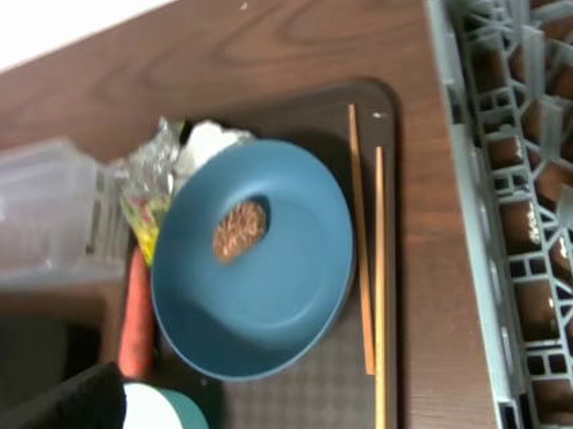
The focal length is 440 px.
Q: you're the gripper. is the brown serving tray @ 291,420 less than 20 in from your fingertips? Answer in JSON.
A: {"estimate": true}
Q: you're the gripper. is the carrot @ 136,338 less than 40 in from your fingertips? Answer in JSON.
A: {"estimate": true}
